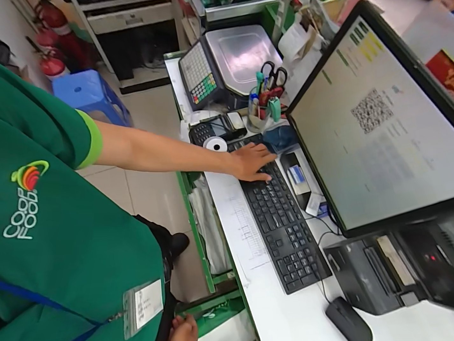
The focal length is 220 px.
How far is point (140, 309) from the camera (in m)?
0.38
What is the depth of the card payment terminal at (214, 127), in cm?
68.1
